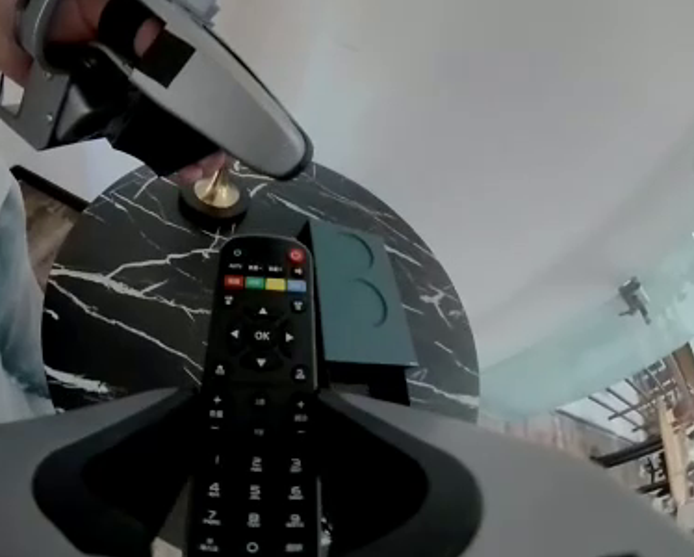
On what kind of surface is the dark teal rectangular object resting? A round black marble-patterned table
The remote at (257,344): more than 50 millimetres from the lens or not? Yes.
How far is the remote at (257,344) from the spot at (520,188), in mm? 840 millimetres.
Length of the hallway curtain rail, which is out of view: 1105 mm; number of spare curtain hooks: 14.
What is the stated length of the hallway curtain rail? 1105 mm
In terms of depth, which comes first from the camera: the spot at (325,164) or the spot at (60,368)? The spot at (60,368).
Is the distance from the camera to the spot at (520,188) greater than the distance to the spot at (448,25)? Yes.
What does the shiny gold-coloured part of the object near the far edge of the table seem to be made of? It seems to be made of polished metal, possibly brass.
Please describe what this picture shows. A gripper's jaws are positioned around a black remote control above a round, dark table with white veining, on which there are a teal rectangular object and a gold-coloured item with a dark base, while another grey device is held by a hand at the upper left.
